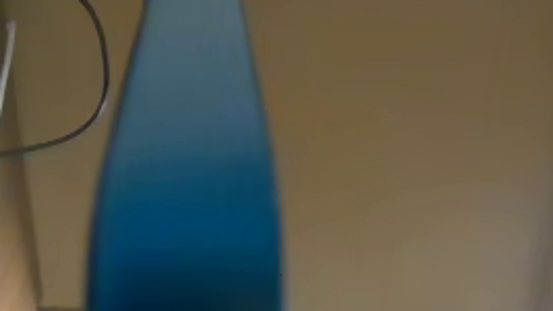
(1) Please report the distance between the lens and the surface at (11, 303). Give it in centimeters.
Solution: Depth: 85.5 cm.
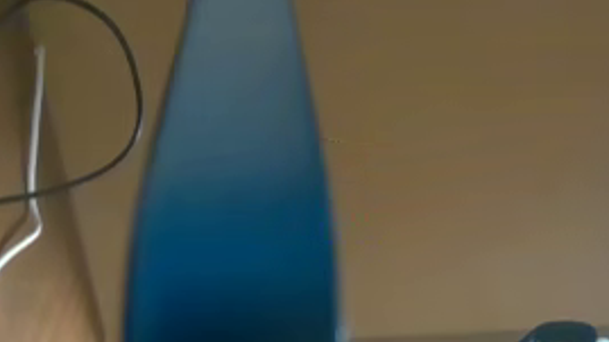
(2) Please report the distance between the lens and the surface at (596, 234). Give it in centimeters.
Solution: Depth: 97.7 cm.
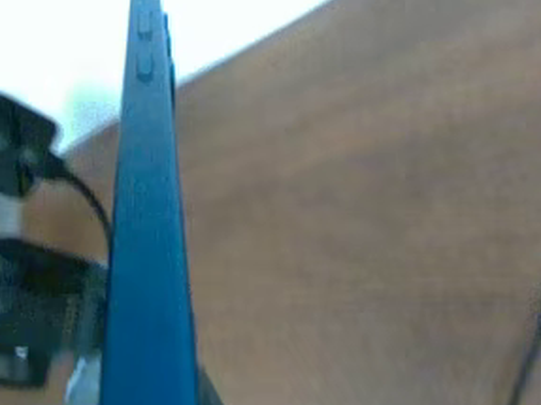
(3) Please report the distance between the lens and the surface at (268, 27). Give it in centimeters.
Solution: Depth: 56.3 cm.
